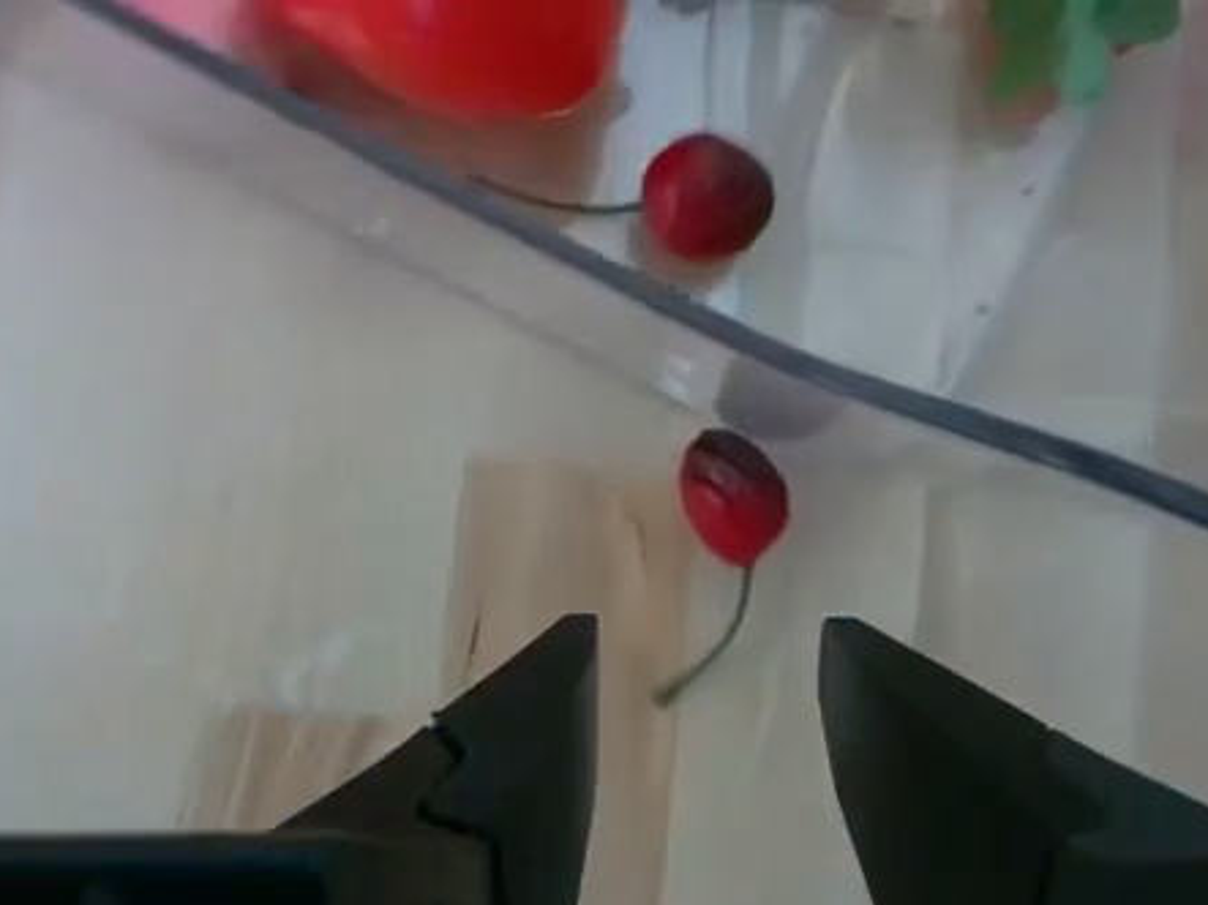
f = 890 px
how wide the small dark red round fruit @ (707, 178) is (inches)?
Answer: 1.0 inches.
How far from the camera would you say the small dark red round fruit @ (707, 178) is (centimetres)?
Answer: 16.2 centimetres.
